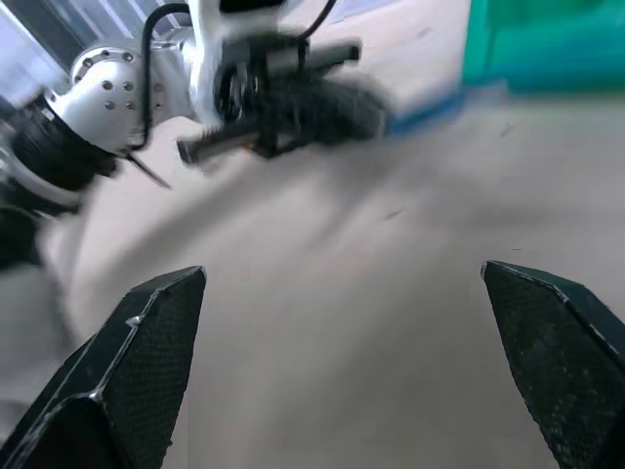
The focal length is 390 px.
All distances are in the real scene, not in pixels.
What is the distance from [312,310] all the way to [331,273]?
22 millimetres

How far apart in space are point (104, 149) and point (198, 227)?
0.277 feet

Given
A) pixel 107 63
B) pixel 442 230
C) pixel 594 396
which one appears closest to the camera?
pixel 594 396

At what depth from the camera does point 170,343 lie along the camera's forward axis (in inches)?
3.09

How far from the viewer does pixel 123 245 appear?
1.121ft

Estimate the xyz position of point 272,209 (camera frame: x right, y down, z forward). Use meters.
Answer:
(-0.023, -0.016, 0.259)

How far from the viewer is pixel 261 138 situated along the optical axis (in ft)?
0.663

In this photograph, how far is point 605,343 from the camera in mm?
61

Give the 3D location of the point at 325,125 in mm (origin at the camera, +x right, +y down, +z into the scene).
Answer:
(9, -53, 190)

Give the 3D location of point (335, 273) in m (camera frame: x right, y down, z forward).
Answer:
(0.014, 0.019, 0.190)

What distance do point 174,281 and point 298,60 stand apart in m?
0.159

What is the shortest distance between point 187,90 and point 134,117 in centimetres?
4.0

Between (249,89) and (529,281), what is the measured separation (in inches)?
6.33

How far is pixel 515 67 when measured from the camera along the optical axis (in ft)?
0.633

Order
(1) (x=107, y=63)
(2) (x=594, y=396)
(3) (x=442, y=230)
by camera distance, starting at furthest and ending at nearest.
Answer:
(1) (x=107, y=63), (3) (x=442, y=230), (2) (x=594, y=396)

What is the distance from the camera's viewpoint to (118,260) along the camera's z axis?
328 mm

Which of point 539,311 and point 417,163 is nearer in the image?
point 539,311

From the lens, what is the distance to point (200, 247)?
0.275 m

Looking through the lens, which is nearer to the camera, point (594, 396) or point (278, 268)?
point (594, 396)

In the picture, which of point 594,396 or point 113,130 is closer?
point 594,396

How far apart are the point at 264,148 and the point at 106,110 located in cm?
11.6

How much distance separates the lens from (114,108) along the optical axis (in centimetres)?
24.6

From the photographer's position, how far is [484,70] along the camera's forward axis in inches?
7.99
